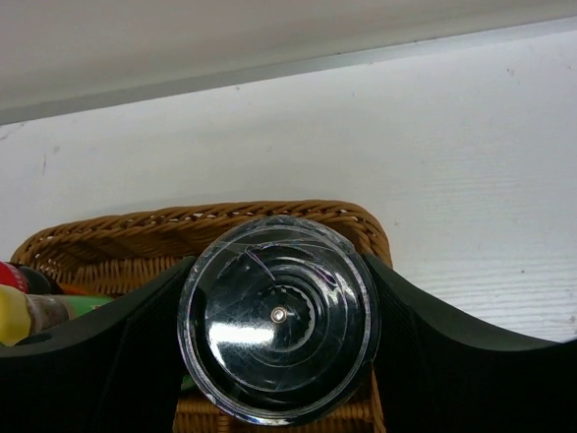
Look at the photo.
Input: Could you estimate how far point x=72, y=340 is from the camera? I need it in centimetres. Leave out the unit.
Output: 7.3
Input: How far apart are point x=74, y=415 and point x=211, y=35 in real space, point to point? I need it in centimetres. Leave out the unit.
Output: 38.5
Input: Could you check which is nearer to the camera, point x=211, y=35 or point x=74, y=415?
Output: point x=74, y=415
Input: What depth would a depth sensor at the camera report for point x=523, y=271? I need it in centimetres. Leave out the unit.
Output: 27.0
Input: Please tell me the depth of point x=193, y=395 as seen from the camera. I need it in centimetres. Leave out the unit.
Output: 23.8
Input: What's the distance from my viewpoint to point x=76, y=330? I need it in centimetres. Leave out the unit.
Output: 8.1
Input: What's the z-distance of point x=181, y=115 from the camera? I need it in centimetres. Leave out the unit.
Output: 39.8
